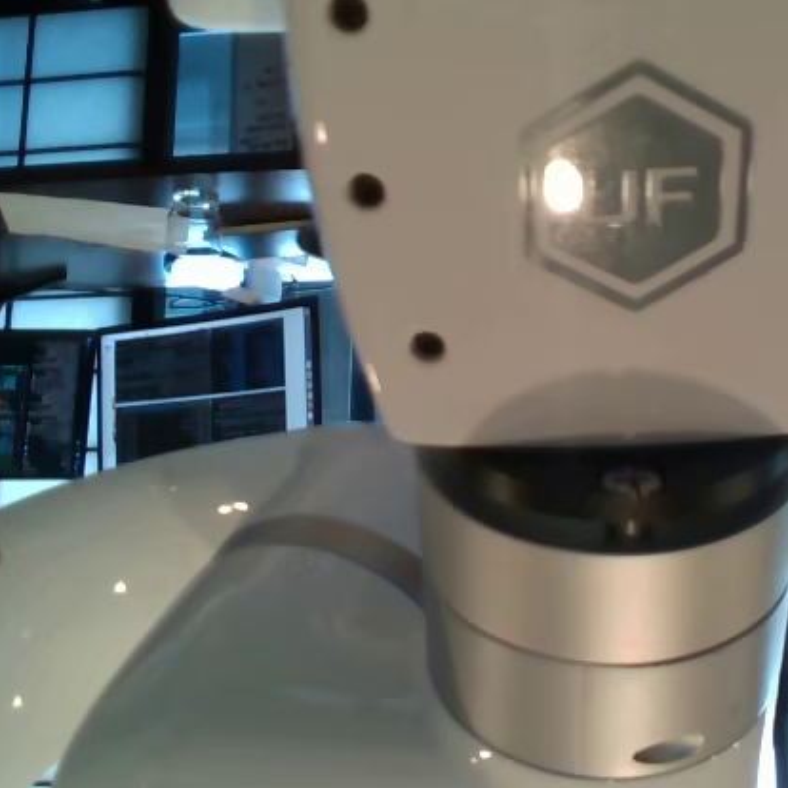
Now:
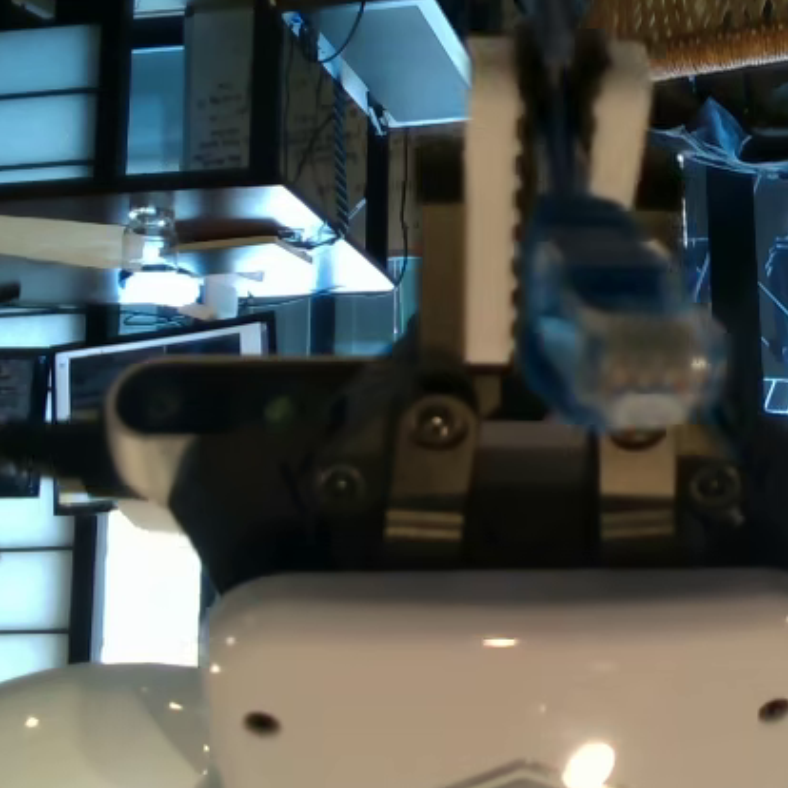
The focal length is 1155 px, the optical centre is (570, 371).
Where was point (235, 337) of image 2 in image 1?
[278, 322]
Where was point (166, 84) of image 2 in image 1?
[213, 68]
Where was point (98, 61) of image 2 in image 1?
[145, 44]
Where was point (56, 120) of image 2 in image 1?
[104, 103]
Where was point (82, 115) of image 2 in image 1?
[130, 97]
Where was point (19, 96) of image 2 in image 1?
[68, 78]
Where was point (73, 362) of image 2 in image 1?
[118, 345]
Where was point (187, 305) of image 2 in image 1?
[231, 289]
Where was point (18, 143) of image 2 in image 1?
[66, 125]
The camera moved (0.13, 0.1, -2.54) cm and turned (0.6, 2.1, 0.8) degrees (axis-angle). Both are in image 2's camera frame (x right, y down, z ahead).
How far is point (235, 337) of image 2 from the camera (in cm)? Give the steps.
Match in image 1: (278, 322)
Lens distortion: small
Corrected for the turn = (278, 322) rotated by (-0.6, -2.1, -0.8) degrees = (232, 338)
Parallax in x = 232 − 235 = -3 px, too small to triangulate
Depth ≈ 206.8 cm
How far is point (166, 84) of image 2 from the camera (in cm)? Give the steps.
Match in image 1: (213, 68)
Lens distortion: small
Corrected for the turn = (213, 68) rotated by (-0.6, -2.1, -0.8) degrees = (163, 83)
Parallax in x = 163 − 166 = -3 px, too small to triangulate
Depth ≈ 256.2 cm
